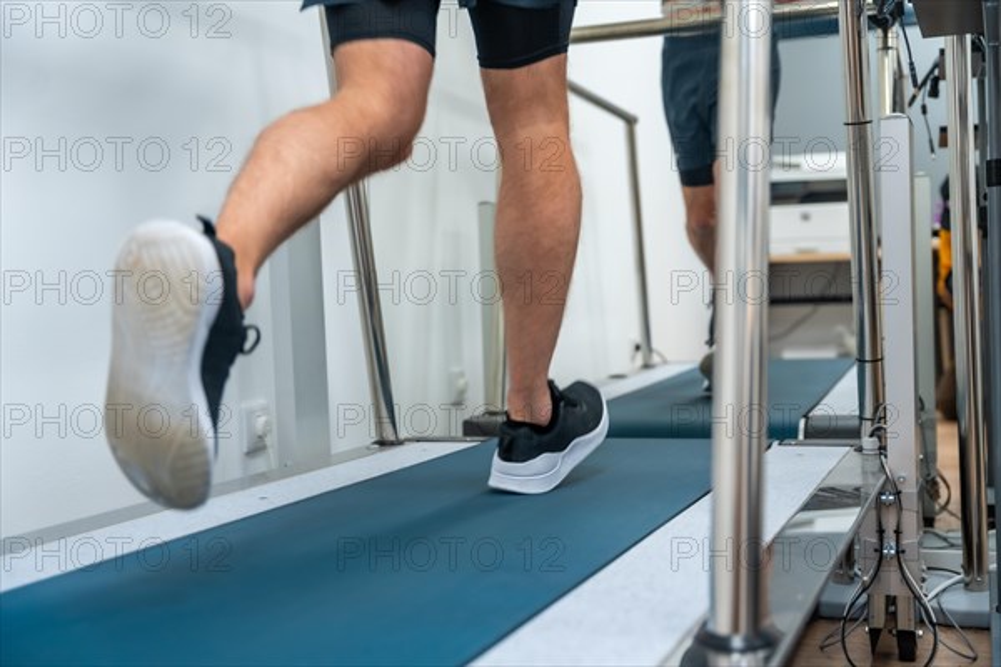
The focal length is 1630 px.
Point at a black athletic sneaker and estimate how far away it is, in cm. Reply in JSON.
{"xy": [172, 357], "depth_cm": 164.8}
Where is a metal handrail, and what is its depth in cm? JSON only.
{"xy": [634, 212], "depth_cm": 430.1}
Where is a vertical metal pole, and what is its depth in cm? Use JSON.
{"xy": [966, 315], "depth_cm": 263.7}
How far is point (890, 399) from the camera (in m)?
2.461
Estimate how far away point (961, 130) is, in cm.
262.5
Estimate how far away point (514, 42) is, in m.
2.128
